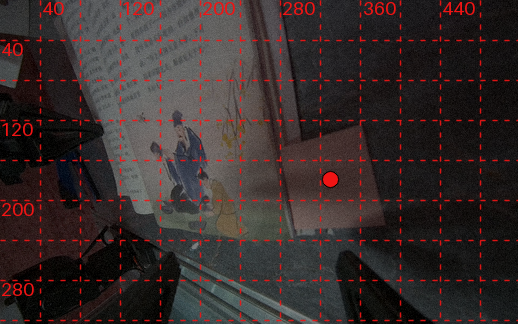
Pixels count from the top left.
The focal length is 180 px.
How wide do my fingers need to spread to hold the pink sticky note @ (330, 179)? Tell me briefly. Somewhere near 5.1 centimetres.
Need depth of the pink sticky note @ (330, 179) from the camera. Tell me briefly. About 10.4 centimetres.
